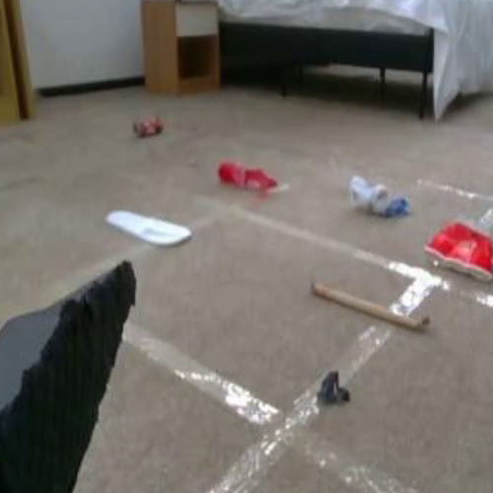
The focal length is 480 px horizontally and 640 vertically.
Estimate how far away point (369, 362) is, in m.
0.826
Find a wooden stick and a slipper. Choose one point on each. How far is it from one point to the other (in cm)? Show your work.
Wooden stick: at (319, 289), depth ≈ 100.7 cm
Slipper: at (159, 233), depth ≈ 123.8 cm
Difference across the image ≈ 41.8 cm
Depth difference = 123.8 - 100.7 = 23.1 cm
Total distance = √(difference across the image² + depth difference²) = √(41.8² + 23.1²) = 47.8 cm
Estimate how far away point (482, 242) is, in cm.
112.9
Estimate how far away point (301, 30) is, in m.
2.996
